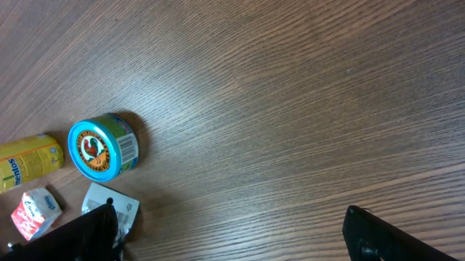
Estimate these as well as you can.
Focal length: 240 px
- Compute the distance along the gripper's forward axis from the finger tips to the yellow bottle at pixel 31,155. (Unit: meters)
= 0.174
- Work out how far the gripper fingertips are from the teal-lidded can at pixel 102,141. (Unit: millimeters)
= 203
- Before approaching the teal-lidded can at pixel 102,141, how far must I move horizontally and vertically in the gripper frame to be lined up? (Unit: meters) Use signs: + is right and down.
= [-0.135, 0.042]
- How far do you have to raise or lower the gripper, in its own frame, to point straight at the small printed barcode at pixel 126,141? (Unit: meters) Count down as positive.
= 0.046
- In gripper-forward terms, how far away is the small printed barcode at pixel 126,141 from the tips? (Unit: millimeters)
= 154
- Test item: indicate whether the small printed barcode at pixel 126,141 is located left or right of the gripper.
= left
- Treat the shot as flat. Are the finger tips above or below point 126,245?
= above
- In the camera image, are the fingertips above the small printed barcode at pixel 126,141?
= no
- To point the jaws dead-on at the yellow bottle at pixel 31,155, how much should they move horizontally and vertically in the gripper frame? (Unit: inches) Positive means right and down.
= [-9.7, 3.0]
